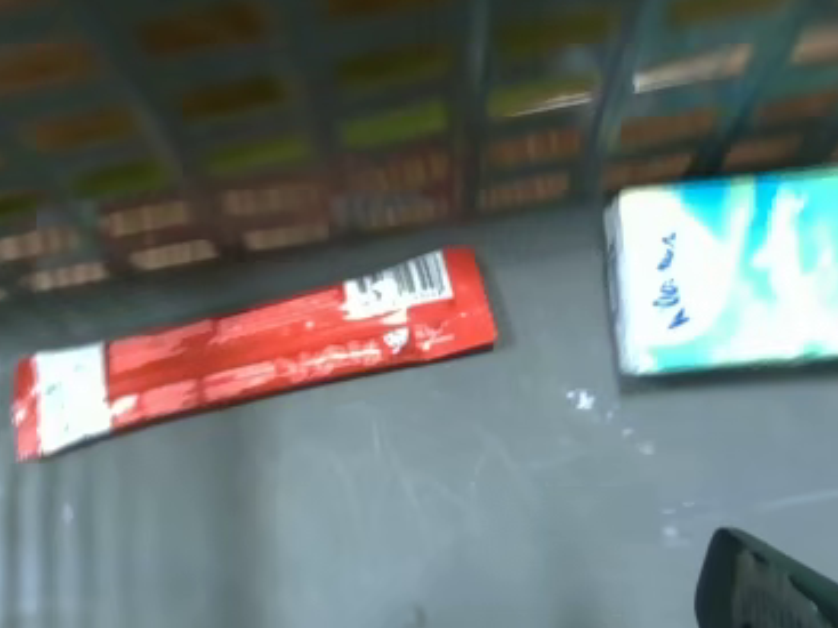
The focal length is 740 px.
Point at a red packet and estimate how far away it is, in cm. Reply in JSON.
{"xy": [403, 318], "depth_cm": 23.4}
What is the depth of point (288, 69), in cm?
15.3
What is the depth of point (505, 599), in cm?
21.6
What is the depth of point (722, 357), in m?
0.204
